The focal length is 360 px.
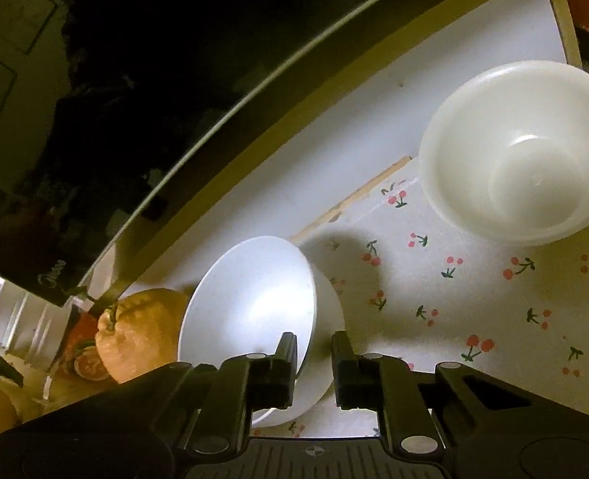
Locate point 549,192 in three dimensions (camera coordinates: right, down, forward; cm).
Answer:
(13.6, -2.7, 15.6)

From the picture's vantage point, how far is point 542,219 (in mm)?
154

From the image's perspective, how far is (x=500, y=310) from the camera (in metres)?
0.152

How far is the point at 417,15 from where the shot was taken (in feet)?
0.584

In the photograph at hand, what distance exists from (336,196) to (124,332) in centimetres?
18.1

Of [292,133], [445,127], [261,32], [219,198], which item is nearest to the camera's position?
[261,32]

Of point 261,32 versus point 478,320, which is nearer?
point 261,32

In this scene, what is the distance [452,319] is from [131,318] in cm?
20.6

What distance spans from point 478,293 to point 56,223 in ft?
0.810

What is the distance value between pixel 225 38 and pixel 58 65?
80mm

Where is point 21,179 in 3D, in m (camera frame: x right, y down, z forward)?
(-0.158, -0.036, 0.160)

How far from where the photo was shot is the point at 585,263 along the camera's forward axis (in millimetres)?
129

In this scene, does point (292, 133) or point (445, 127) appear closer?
point (445, 127)

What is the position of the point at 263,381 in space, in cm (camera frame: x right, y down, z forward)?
(-0.9, 3.9, 9.3)

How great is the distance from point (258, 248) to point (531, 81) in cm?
17.9

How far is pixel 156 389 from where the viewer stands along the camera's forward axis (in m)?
0.073

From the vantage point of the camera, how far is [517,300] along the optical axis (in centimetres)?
14.8

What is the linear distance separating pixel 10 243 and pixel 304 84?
8.83 inches

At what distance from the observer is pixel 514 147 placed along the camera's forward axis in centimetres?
17.5

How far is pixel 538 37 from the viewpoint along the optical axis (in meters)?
0.185

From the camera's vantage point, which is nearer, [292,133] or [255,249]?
[255,249]

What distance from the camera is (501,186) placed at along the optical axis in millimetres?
179

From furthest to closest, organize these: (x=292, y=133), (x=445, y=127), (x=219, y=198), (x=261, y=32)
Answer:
1. (x=219, y=198)
2. (x=292, y=133)
3. (x=445, y=127)
4. (x=261, y=32)
